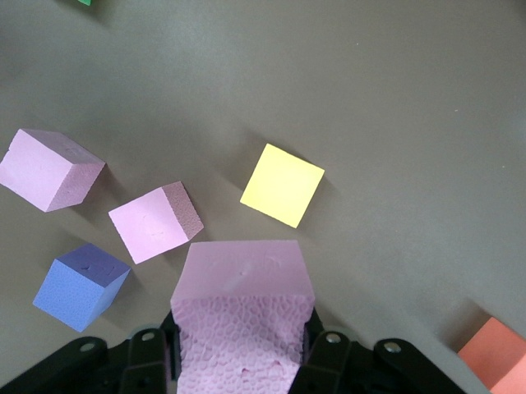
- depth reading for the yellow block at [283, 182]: 0.302 m
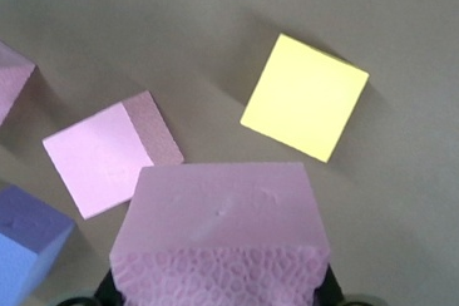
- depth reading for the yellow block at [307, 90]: 0.303 m
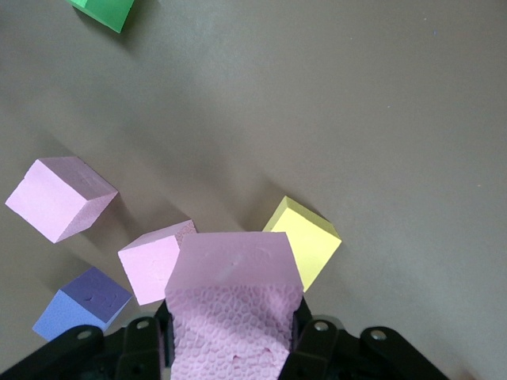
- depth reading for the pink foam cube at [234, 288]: 0.124 m
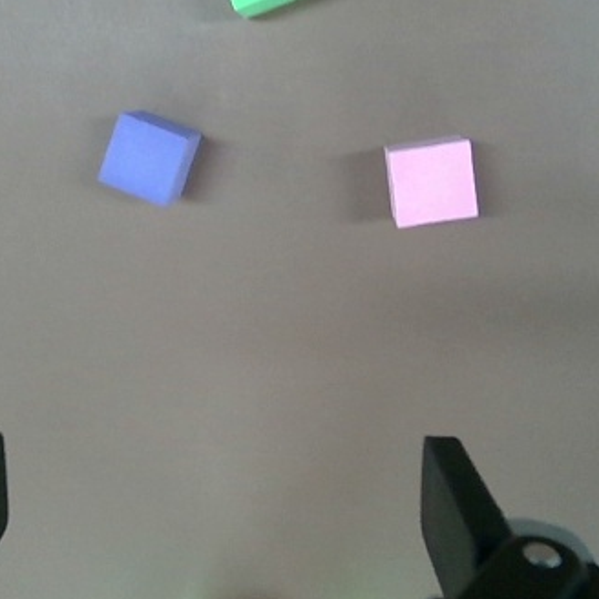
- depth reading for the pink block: 0.547 m
